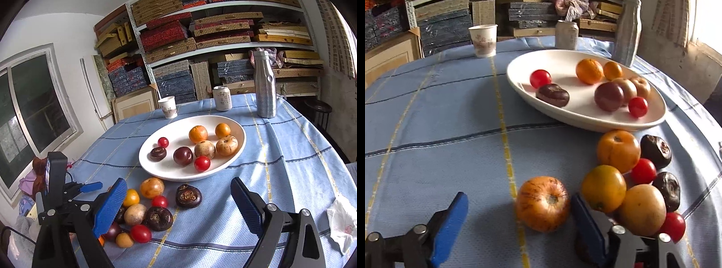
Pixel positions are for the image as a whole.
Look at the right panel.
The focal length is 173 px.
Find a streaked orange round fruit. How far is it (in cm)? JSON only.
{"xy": [542, 203], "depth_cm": 10.8}
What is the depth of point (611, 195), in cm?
10.5
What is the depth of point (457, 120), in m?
0.21
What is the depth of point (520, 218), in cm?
11.1
